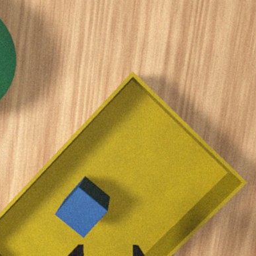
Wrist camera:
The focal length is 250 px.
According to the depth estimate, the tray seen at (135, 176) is 233 millimetres from the camera.
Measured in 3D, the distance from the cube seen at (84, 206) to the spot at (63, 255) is 75 millimetres.
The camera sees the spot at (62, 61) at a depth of 224 millimetres.
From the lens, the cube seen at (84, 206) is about 203 millimetres away.
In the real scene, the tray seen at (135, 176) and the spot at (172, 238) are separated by 64 millimetres, point to point.
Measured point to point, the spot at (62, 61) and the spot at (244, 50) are 166 millimetres apart.
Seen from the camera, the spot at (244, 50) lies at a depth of 224 millimetres.
